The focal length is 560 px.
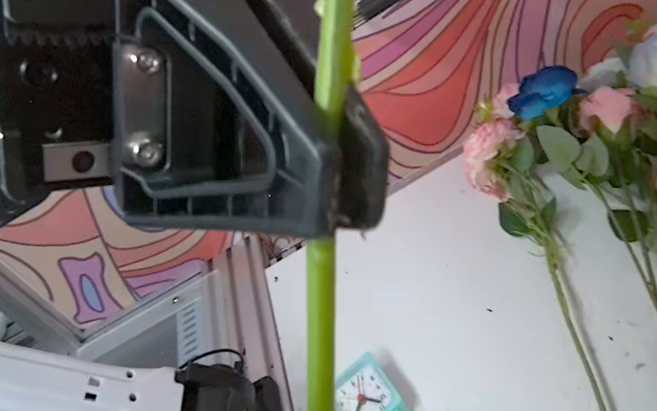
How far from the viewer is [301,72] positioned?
0.338 feet

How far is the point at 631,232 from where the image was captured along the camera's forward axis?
0.514 m

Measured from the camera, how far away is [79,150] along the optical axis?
152 mm

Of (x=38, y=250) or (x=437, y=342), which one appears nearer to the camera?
(x=437, y=342)

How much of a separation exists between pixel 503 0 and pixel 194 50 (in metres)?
0.637

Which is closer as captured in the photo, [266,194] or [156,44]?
[266,194]

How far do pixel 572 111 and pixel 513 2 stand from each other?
0.593 feet

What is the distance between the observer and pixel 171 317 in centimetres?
74.6

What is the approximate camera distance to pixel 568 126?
56.2 centimetres

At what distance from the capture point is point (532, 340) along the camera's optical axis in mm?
519

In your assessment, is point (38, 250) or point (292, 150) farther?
point (38, 250)

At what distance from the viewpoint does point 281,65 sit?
0.323 ft

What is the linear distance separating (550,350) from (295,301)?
286 mm

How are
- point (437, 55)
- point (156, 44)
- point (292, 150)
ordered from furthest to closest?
1. point (437, 55)
2. point (156, 44)
3. point (292, 150)

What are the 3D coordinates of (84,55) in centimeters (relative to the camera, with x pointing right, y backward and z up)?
(-6.4, -14.1, 3.7)

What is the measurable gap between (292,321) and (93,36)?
0.542 meters

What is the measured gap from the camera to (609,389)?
1.536 feet

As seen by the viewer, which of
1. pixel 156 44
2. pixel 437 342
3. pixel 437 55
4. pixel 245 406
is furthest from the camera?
pixel 437 55

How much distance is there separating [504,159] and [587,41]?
0.260 m

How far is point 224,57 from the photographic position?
0.366 ft

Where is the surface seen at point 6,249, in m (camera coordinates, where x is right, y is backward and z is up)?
(-0.402, -0.691, -0.049)

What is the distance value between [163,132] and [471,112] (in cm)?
67.0

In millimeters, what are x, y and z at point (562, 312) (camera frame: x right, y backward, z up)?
(204, -504, -86)
